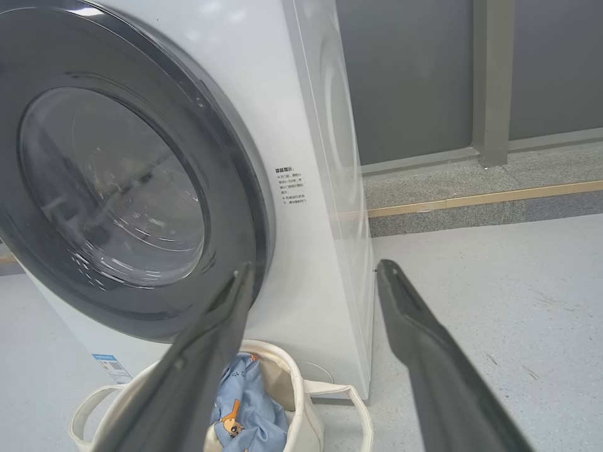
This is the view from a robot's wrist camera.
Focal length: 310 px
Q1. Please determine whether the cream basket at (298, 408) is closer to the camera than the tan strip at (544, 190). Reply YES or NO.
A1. YES.

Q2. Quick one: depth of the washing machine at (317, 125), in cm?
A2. ~39.1 cm.

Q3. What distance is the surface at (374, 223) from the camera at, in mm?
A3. ~1172 mm.

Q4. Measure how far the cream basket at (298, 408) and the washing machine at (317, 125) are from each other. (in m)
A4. ~0.371 m.

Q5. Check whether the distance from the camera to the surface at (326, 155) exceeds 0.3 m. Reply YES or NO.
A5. YES.

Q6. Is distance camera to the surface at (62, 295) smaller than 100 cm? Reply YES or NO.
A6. YES.

